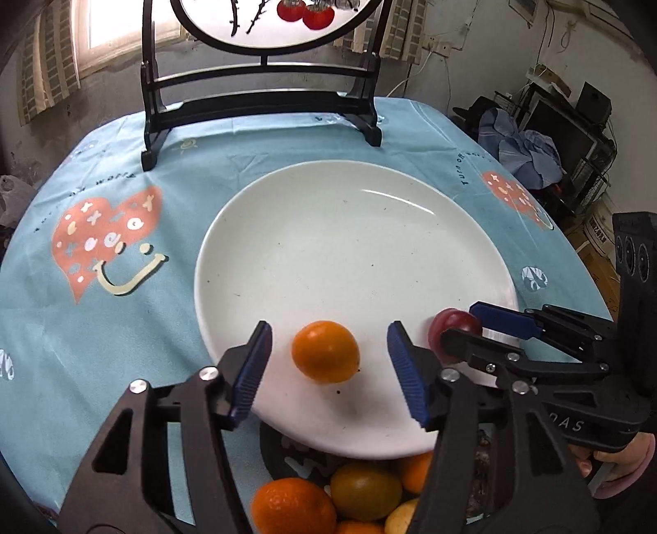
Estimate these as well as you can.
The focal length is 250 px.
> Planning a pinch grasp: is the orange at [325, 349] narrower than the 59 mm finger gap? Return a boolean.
True
